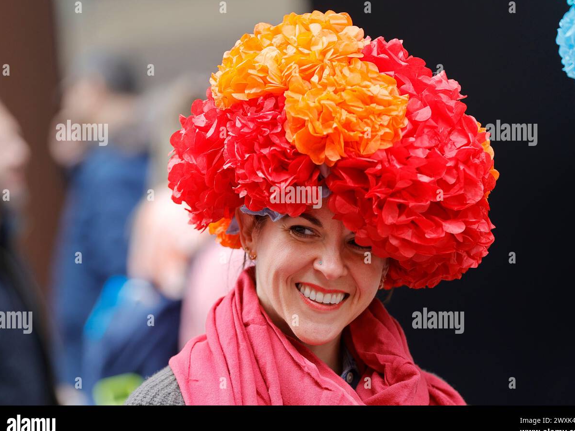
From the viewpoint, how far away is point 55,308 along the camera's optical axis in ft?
14.0

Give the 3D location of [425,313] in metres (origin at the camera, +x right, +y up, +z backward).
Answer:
(0.59, -0.42, -3.25)

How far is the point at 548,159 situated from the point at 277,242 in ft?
5.93

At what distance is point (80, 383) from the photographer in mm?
3894

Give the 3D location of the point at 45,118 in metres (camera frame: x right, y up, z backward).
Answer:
(-1.41, 0.57, -4.49)

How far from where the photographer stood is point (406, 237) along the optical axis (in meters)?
1.73

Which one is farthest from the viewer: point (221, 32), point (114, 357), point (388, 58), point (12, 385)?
point (221, 32)

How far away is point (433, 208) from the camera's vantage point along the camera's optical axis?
5.86 ft

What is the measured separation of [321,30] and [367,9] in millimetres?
1302

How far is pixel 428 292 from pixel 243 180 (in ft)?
5.66

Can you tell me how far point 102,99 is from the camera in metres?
4.33

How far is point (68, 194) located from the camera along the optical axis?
4507 millimetres

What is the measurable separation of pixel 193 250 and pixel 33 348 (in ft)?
2.75

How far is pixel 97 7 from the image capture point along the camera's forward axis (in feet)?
14.0

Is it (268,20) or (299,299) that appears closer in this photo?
(299,299)

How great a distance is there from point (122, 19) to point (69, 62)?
1.51 ft

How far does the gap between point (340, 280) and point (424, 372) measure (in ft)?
1.75

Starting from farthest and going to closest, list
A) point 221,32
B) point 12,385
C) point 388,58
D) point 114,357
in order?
point 221,32
point 114,357
point 12,385
point 388,58

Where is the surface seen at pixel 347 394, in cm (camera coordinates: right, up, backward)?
(15, -44, -187)

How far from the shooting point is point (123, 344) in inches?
134

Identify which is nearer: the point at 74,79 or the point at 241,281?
the point at 241,281

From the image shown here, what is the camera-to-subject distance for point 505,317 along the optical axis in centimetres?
324

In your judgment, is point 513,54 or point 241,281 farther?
point 513,54
